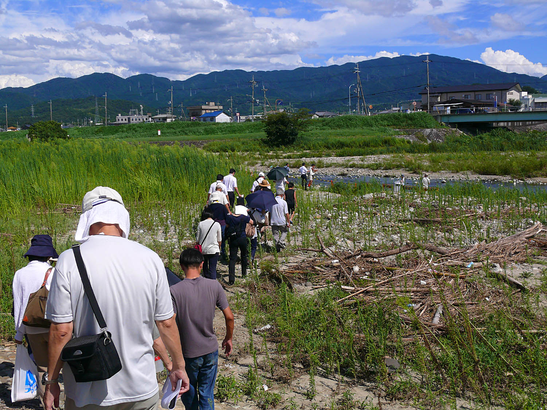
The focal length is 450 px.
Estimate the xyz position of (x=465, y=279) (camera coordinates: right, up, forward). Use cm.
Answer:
(310, -120, 720)

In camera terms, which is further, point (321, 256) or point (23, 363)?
point (321, 256)

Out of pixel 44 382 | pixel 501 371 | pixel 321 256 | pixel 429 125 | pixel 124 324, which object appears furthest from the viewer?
pixel 429 125

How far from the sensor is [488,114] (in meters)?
60.9

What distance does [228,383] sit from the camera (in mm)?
4707

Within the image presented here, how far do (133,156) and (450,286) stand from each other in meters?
12.9

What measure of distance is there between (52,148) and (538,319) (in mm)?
16828

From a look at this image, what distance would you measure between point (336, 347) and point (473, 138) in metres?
48.4

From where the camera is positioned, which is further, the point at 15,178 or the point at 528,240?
the point at 15,178

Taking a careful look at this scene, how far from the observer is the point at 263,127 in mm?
69500

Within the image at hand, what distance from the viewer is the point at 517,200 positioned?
1366cm

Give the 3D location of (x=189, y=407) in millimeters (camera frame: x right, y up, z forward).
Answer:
(-716, -1727, 3807)

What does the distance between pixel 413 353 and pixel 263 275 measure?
3531 millimetres

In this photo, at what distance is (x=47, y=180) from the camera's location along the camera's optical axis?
13680mm

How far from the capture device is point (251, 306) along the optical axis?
707 centimetres

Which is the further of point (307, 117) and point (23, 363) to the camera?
point (307, 117)

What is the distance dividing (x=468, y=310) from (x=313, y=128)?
6343 centimetres

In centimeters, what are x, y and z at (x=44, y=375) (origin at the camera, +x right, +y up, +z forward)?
(-202, -151, 395)

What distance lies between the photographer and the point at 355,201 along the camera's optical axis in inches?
624

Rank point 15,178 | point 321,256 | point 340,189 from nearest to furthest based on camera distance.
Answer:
point 321,256, point 15,178, point 340,189

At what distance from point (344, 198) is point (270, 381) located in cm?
1213

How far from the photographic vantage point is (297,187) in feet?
64.5

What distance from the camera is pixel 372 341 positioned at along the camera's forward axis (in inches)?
209
